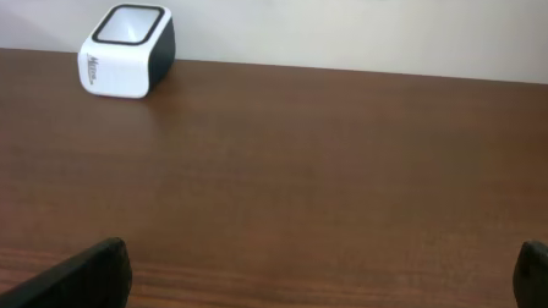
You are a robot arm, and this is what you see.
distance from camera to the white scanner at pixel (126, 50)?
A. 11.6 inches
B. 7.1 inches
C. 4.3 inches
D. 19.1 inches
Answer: D. 19.1 inches
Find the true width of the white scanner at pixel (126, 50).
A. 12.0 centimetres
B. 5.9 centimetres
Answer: A. 12.0 centimetres
